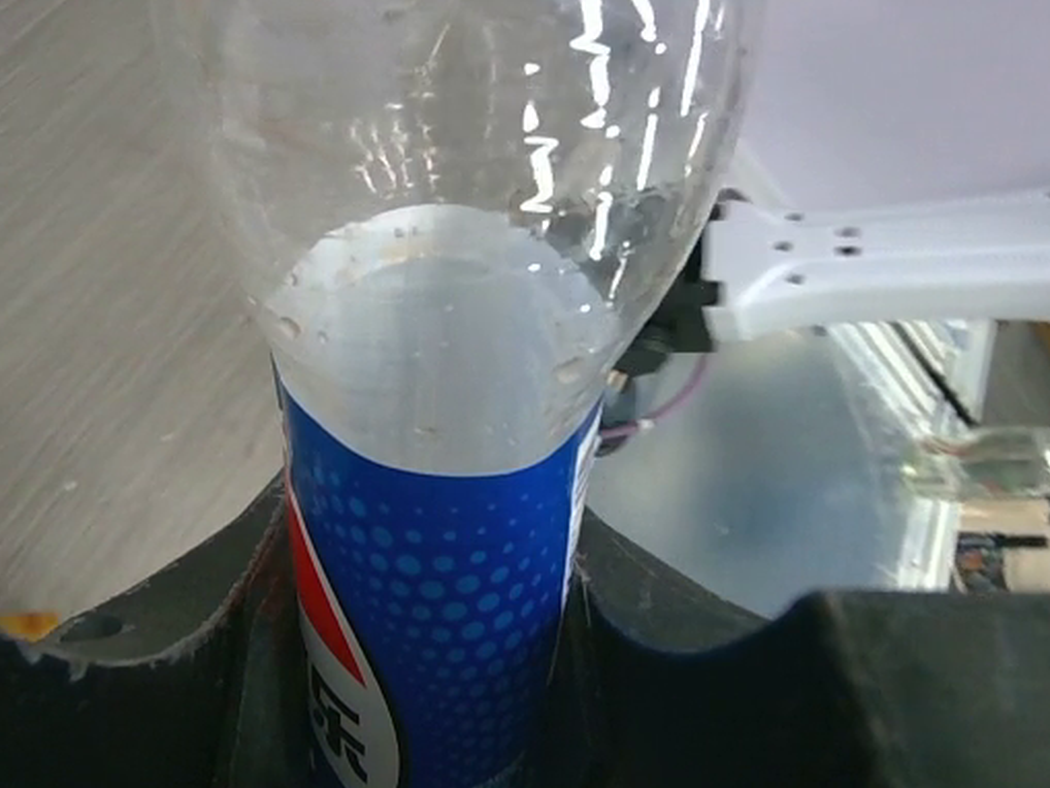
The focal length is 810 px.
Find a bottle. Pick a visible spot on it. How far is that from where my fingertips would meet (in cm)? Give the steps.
Where the fingertips would meet: at (421, 473), depth ≈ 14.9 cm
Bottle: at (995, 463), depth ≈ 72.5 cm
Ahead = object depth − fingertip depth = 72.5 − 14.9 = 57.6 cm
Right of the fingertips ≈ 50.6 cm
Down from the fingertips ≈ 6.3 cm
Distance = √(ahead² + right² + down²) = √(57.6² + 50.6² + 6.3²) = 76.9 cm
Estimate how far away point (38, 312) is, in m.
0.374
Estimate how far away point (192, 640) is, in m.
0.067
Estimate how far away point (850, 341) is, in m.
0.791
